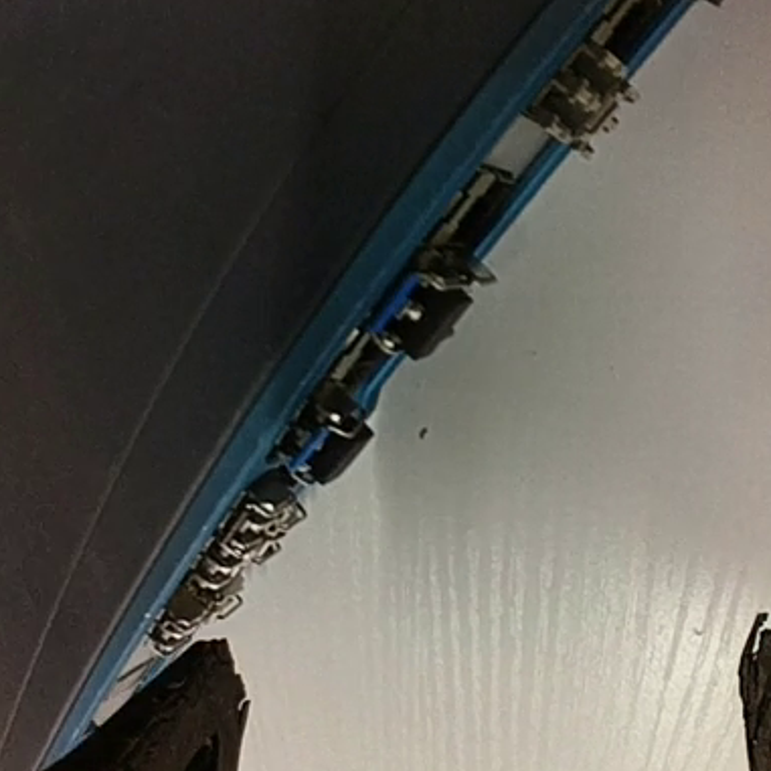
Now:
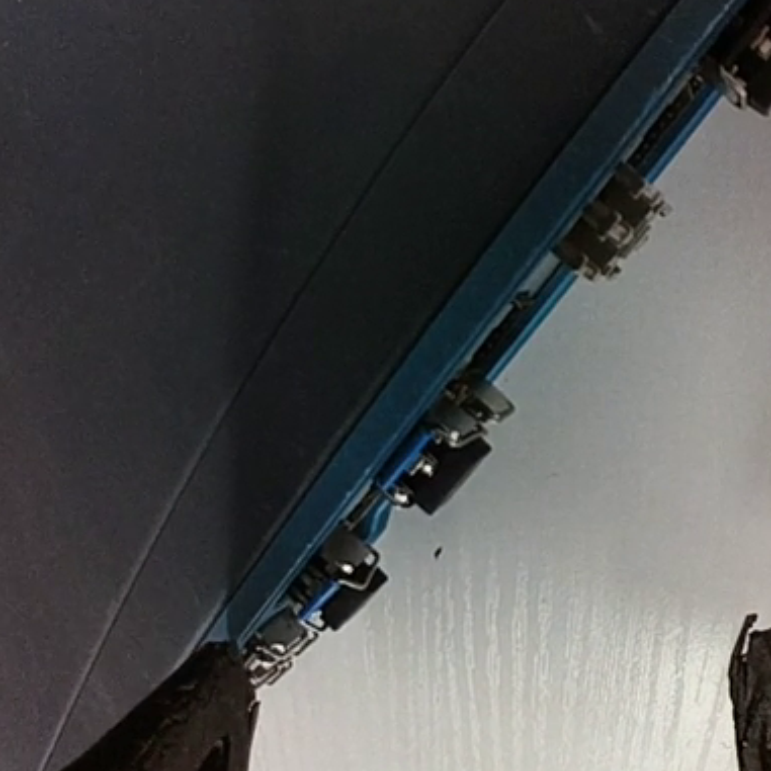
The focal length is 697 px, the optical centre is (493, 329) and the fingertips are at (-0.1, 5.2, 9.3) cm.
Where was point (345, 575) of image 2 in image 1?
[334, 424]
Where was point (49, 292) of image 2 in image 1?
[74, 172]
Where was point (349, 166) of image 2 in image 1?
[353, 35]
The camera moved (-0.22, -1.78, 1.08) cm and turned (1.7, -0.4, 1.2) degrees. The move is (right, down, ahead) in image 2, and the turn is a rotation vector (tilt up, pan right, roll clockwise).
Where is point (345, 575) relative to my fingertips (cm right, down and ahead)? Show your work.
Match in image 1: (334, 424)
Lens distortion: too large to triangulate
Depth ≈ 9.8 cm
Right of the camera ≈ -2.2 cm
Down from the camera ≈ 3.7 cm
Offset = (right, down, depth) - fingertips = (-2.2, 3.7, 9.8) - (-0.1, 5.2, 9.3) = (-2.1, -1.5, 0.5) cm
Between the fingers? maybe
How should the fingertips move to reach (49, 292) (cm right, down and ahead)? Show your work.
Match in image 1: (74, 172)
Lens distortion: too large to triangulate
Depth ≈ 10.5 cm
Right of the camera ≈ -7.8 cm
Down from the camera ≈ -0.6 cm
Offset = (right, down, depth) - fingertips = (-7.8, -0.6, 10.5) - (-0.1, 5.2, 9.3) = (-7.7, -5.8, 1.2) cm
Between the fingers? no
